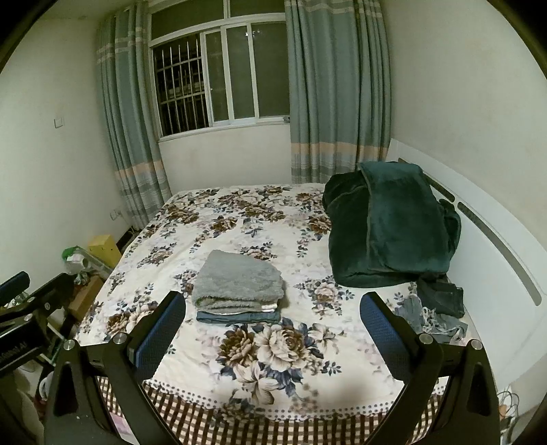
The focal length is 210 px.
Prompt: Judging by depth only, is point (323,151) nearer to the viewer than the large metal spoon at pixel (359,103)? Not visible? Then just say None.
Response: None

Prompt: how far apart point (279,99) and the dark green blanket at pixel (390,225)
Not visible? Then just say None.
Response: 1.48m

